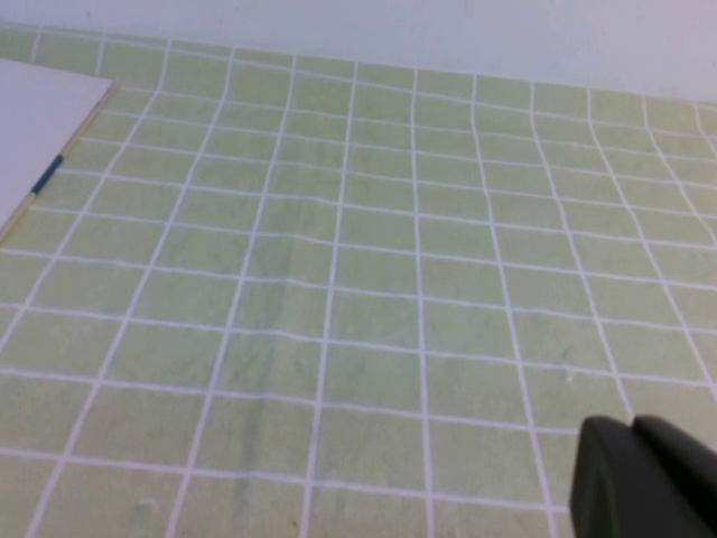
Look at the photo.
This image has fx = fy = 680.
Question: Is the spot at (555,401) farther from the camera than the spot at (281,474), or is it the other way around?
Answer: the spot at (555,401)

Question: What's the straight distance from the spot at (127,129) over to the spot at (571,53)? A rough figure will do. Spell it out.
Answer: three hundred fifty-eight millimetres

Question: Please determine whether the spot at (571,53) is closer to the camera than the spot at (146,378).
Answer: no

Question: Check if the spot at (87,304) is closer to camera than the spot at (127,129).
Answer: yes

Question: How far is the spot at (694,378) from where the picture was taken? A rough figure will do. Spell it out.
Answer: three hundred forty-eight millimetres

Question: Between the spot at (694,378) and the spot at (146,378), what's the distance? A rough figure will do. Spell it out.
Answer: two hundred sixty-nine millimetres

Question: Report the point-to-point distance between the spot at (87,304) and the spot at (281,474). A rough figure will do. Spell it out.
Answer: one hundred thirty-five millimetres

